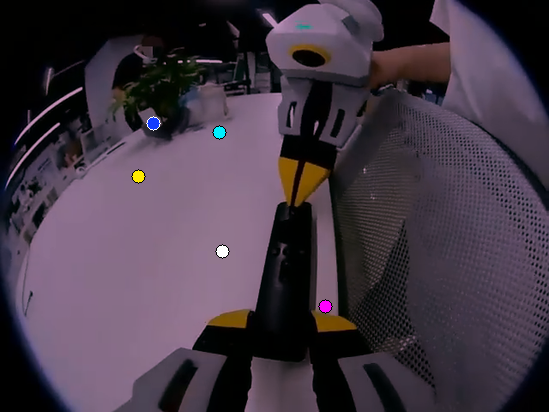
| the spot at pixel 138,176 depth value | 29.3 cm |
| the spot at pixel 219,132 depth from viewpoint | 43.5 cm |
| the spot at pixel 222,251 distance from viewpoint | 16.8 cm |
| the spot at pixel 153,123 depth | 44.3 cm |
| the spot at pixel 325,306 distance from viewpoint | 13.0 cm |
